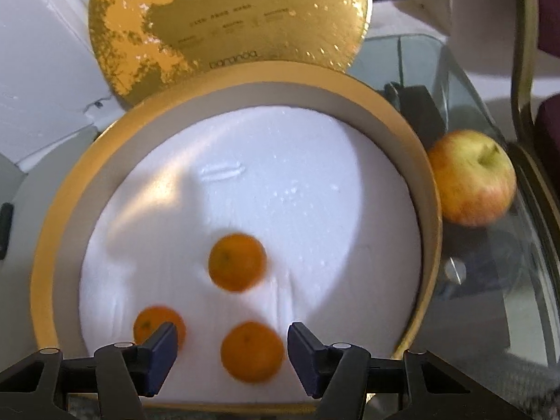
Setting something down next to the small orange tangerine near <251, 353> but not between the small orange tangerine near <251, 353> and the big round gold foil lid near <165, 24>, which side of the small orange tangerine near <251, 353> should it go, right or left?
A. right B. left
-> A. right
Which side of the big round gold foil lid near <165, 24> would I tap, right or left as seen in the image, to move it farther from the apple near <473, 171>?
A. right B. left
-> A. right
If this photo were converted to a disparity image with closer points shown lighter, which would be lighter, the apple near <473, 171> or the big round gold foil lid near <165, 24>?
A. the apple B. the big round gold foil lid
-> A. the apple
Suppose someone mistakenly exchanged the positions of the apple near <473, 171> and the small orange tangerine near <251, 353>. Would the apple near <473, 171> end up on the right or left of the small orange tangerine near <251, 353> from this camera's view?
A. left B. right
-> A. left
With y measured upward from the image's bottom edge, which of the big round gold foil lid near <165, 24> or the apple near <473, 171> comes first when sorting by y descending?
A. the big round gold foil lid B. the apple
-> A. the big round gold foil lid
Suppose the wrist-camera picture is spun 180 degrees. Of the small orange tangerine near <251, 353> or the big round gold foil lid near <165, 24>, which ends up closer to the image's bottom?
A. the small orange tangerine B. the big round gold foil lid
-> B. the big round gold foil lid
